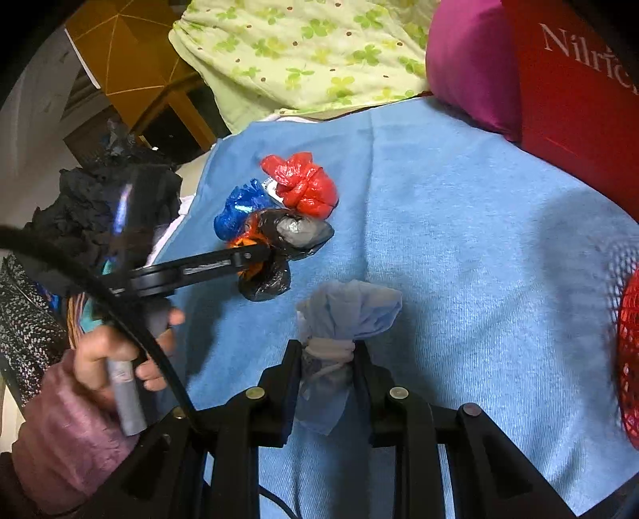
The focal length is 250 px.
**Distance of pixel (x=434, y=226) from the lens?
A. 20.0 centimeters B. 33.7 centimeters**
A

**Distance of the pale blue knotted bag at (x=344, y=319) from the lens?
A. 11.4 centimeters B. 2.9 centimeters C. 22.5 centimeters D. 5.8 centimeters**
A

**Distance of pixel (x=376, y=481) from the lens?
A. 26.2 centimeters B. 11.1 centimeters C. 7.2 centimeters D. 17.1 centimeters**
B

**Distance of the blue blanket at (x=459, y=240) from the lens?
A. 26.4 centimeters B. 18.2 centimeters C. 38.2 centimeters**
B

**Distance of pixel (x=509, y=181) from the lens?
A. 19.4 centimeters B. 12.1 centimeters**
A

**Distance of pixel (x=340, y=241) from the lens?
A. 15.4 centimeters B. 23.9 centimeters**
B

